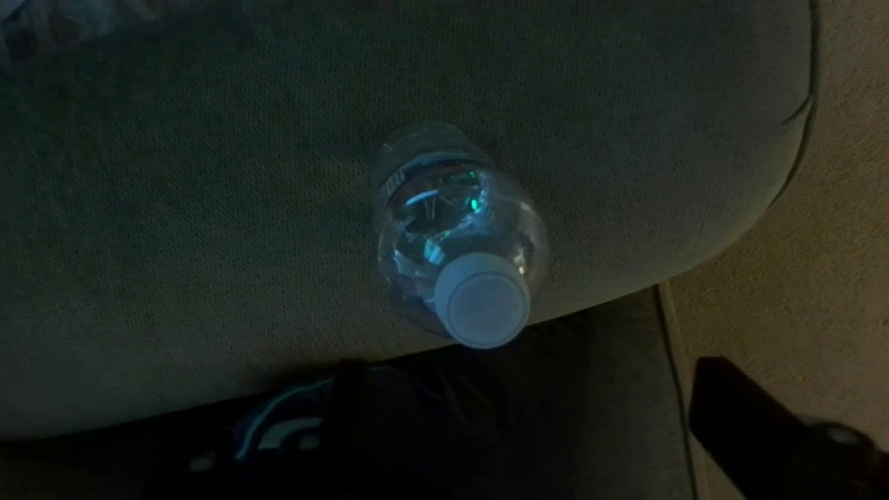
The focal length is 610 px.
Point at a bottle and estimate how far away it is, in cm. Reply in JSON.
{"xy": [458, 221], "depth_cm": 19.8}
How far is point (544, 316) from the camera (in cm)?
47.6
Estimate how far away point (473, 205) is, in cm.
20.2
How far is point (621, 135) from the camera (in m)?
0.364
